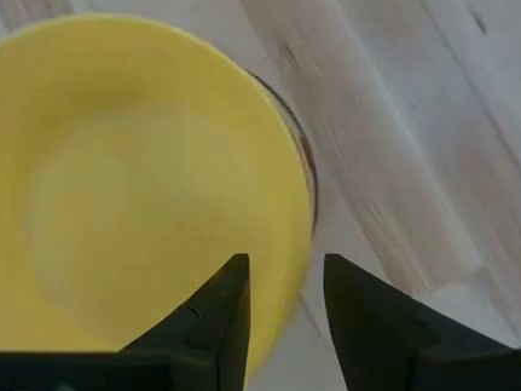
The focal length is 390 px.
Give me the in-plane correction for aiming the gripper at the yellow bowl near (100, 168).
Options: right: 64 mm and up: 16 mm | left: 64 mm and up: 16 mm
Answer: left: 64 mm and up: 16 mm
Determine the axial distance between the fingertips and the yellow bowl.
Options: 74 mm | 242 mm | 41 mm | 134 mm
Answer: 41 mm
